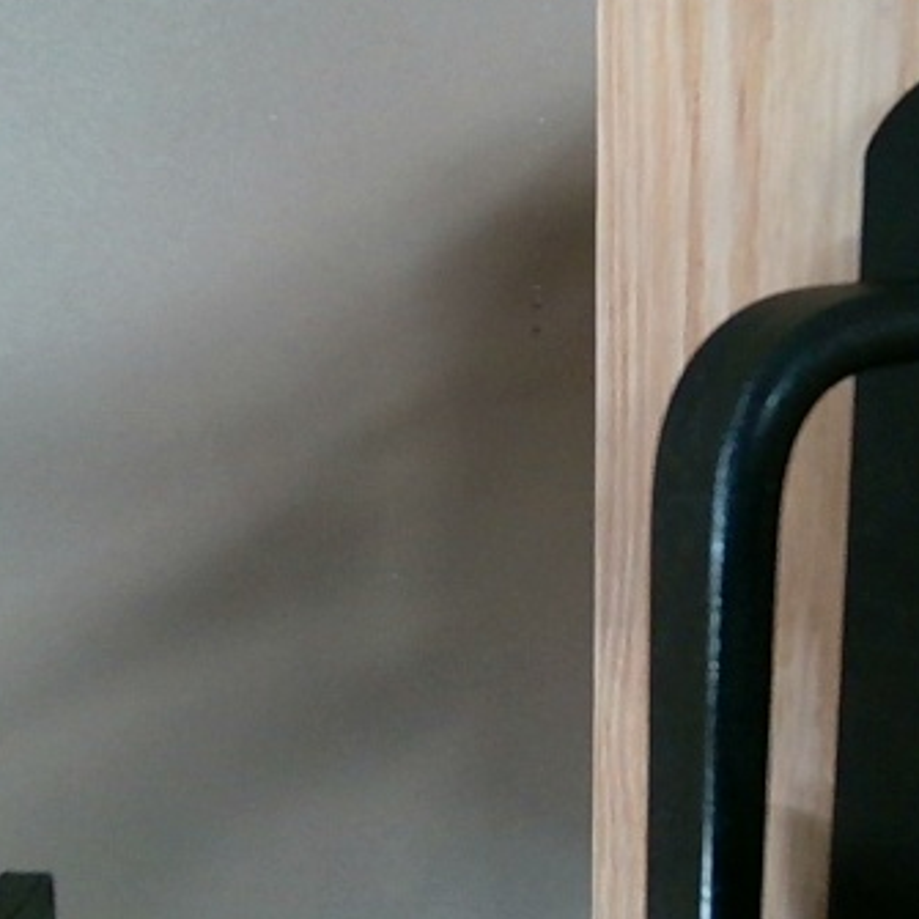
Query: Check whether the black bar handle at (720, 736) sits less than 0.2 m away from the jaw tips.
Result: yes
